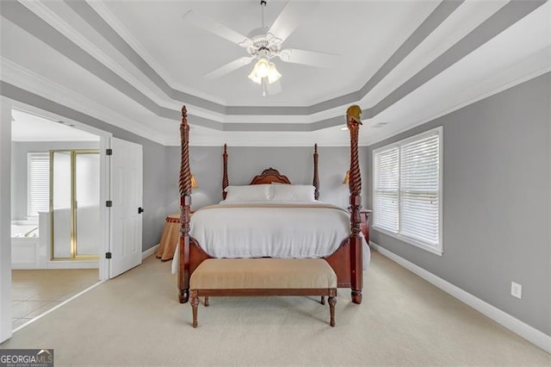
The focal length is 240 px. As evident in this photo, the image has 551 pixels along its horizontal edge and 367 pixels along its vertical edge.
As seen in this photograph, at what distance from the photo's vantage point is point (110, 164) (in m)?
3.37

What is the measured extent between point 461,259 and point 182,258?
10.2 feet

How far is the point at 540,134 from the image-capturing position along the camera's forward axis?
1937mm

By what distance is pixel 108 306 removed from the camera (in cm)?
258

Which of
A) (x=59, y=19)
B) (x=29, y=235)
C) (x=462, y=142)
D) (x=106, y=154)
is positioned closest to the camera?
(x=59, y=19)

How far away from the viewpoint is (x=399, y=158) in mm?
4020

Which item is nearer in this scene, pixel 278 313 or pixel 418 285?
pixel 278 313

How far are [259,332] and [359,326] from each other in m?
0.92

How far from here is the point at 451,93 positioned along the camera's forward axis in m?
2.66

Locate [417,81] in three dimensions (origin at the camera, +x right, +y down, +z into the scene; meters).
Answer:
(1.53, -1.10, 2.56)

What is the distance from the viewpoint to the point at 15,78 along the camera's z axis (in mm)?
2141

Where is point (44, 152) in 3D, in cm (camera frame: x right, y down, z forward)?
(-447, -59, 460)

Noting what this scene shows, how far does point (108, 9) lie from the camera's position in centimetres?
211

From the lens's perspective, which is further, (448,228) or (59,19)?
(448,228)

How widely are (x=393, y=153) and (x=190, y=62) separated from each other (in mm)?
3546

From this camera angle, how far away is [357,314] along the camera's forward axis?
239 centimetres

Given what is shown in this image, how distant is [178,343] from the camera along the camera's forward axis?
6.47 ft

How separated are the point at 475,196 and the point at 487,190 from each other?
0.50 feet

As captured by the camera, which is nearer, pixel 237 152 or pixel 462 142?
pixel 462 142

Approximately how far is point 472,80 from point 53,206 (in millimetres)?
6208

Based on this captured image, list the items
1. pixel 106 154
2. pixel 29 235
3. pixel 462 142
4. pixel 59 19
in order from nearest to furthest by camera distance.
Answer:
pixel 59 19, pixel 462 142, pixel 106 154, pixel 29 235

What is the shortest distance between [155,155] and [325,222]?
3705 millimetres

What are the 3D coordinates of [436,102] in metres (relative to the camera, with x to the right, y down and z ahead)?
(2.00, -1.00, 2.95)
